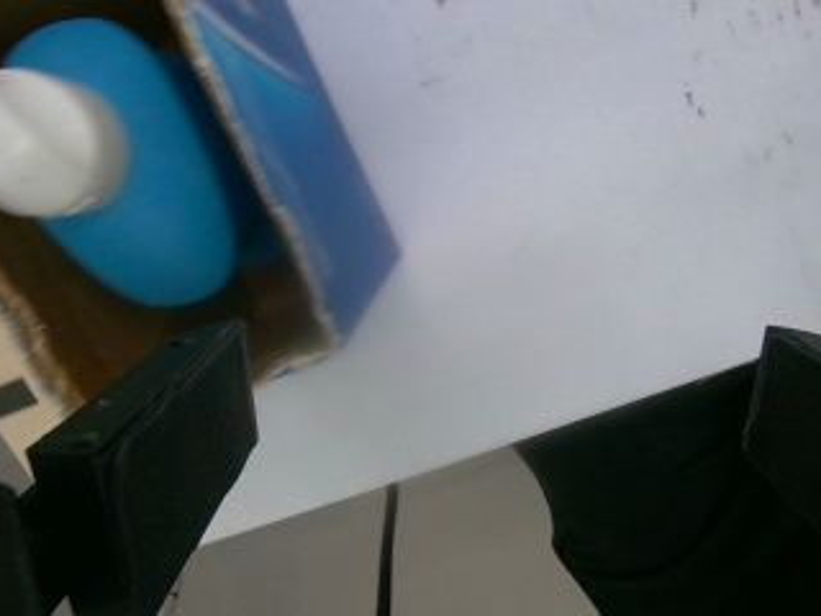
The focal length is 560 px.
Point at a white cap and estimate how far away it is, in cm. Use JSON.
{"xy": [19, 137], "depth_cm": 12.1}
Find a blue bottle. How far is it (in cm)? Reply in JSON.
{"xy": [147, 193], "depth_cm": 14.9}
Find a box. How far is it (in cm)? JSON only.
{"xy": [309, 193], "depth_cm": 19.3}
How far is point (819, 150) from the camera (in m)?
0.305
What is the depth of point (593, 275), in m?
0.328
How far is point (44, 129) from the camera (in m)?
0.123
